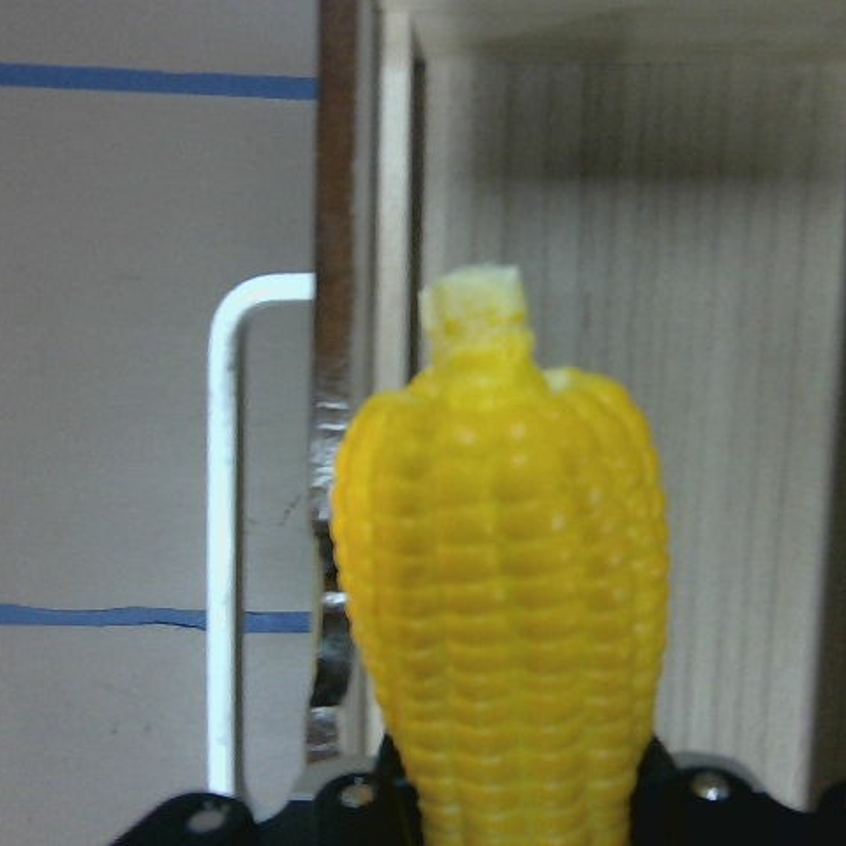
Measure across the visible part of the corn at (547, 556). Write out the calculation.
Actual size ≈ 4.9 cm
Endpoints: (337, 556), (667, 556)
Size in the image = 667 - 337 = 330 px
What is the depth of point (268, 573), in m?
0.398
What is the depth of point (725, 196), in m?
0.282
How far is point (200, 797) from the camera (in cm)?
11.1
